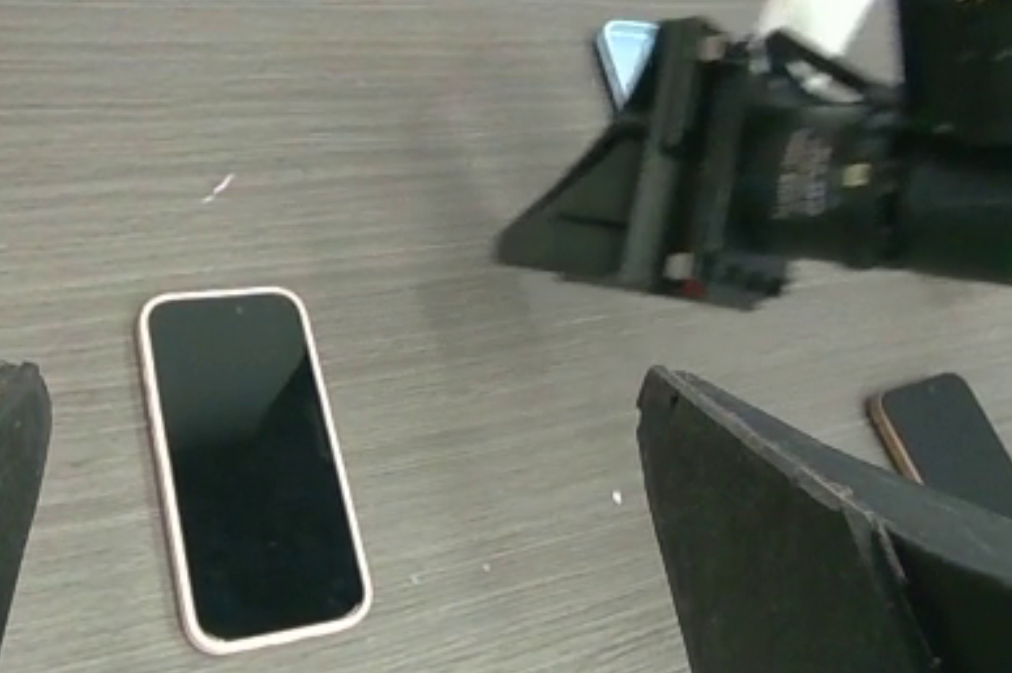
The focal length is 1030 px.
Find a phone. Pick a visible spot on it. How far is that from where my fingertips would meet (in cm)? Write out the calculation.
Where the fingertips would meet: at (342, 392), depth ≈ 14.9 cm
Phone: at (254, 494), depth ≈ 41.3 cm
Ahead = object depth − fingertip depth = 41.3 − 14.9 = 26.4 cm
Right of the fingertips ≈ -4.1 cm
Down from the fingertips ≈ 7.4 cm
Straight-line distance = √(ahead² + right² + down²) = √(26.4² + (-4.1)² + 7.4²) = 27.7 cm
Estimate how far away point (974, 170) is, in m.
0.31
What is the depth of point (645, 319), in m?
0.54
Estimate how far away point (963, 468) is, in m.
0.55
